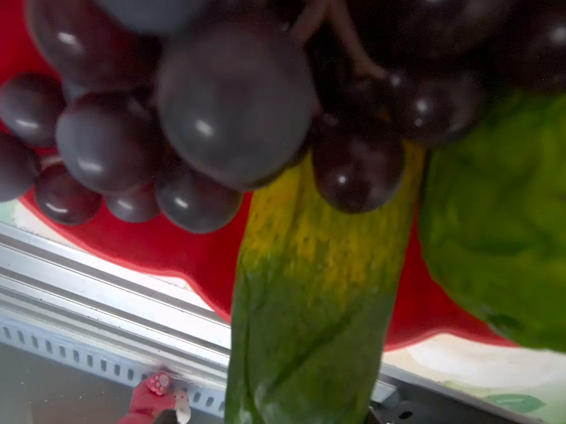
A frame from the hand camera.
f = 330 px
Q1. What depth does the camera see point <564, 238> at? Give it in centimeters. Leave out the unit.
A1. 5.5

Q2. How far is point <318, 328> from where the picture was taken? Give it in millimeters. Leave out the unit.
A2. 77

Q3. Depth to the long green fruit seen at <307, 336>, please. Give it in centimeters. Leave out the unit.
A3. 7.7

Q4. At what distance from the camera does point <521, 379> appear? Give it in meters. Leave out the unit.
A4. 0.205

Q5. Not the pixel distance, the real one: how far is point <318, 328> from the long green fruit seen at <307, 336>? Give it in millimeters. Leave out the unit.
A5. 3

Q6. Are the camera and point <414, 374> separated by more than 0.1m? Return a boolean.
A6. true

